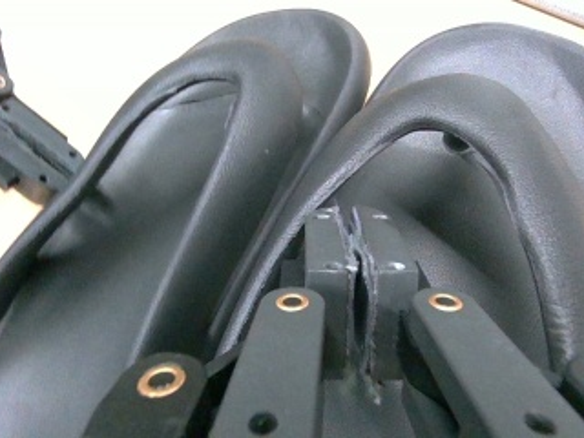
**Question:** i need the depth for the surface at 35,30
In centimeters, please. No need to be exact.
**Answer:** I'd say 30 cm.

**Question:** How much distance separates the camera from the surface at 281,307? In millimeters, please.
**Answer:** Maybe 71 mm.

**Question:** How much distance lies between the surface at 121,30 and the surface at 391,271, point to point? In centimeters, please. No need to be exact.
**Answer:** Straight line: 27 cm.

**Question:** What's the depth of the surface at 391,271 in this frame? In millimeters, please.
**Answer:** That's 77 mm.

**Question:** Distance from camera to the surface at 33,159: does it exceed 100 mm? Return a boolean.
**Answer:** True

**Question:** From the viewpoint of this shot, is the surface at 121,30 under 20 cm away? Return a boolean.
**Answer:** False

